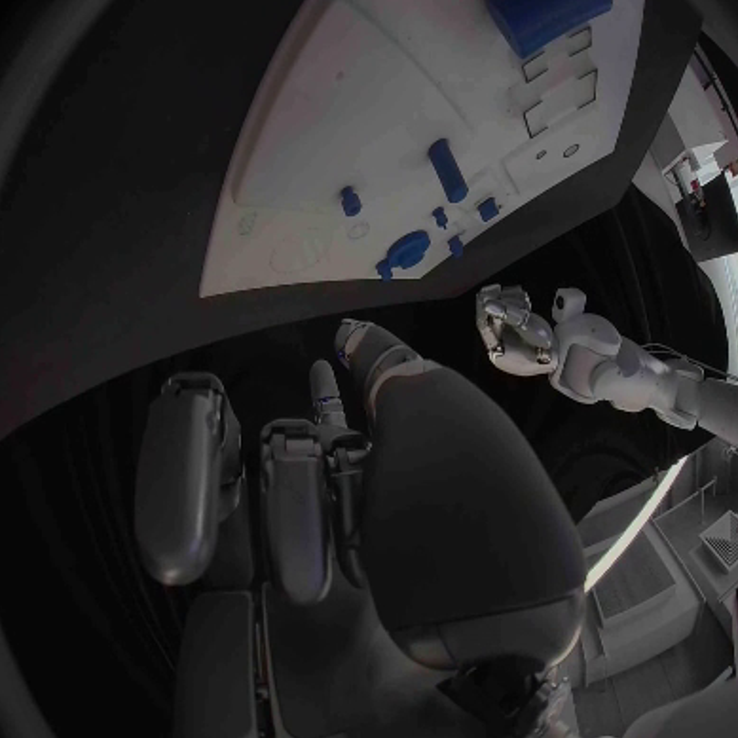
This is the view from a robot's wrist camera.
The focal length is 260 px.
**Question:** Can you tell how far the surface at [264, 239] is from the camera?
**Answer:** Approximately 197 millimeters.

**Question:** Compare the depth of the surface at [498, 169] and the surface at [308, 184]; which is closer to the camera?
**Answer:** The surface at [308, 184].

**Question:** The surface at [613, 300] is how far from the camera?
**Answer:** Approximately 830 millimeters.

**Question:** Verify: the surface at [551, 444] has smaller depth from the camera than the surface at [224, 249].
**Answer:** No.

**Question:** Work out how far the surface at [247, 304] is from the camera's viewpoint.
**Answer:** Approximately 284 millimeters.

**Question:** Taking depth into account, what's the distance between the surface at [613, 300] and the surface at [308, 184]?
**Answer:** Approximately 1367 millimeters.

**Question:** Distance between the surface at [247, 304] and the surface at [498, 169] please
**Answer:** Approximately 307 millimeters.

